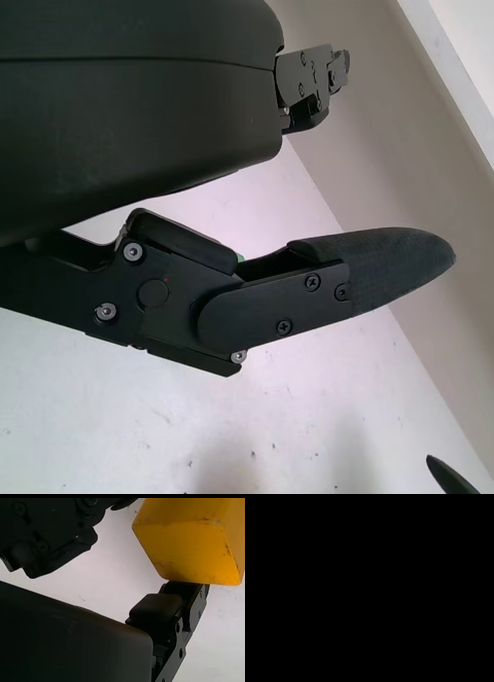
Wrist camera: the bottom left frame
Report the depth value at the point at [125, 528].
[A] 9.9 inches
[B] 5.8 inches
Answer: [A] 9.9 inches
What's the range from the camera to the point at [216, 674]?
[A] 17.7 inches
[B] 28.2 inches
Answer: [A] 17.7 inches
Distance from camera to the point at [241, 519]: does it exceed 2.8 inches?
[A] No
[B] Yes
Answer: [B] Yes
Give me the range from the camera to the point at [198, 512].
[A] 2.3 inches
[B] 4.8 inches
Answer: [B] 4.8 inches
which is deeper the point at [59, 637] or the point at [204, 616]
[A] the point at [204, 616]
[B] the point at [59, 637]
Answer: [A] the point at [204, 616]
